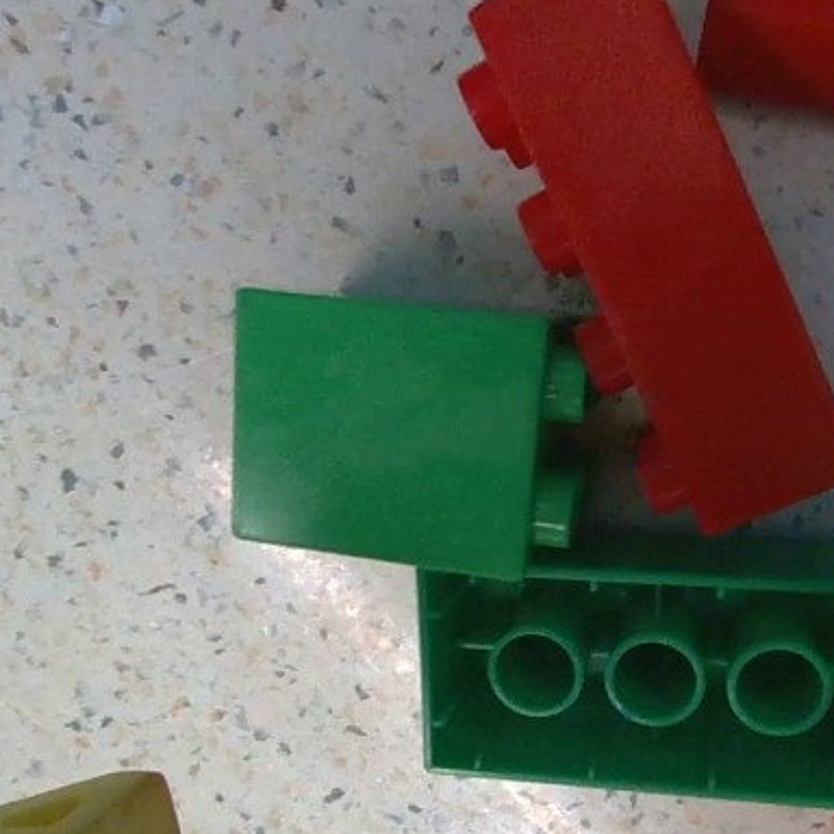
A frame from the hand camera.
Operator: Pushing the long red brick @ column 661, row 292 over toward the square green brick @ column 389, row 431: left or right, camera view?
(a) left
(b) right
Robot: a
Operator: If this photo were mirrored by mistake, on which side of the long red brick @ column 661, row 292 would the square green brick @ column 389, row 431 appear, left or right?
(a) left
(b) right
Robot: b
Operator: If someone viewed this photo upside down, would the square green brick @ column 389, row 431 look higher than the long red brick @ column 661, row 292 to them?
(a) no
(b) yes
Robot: b
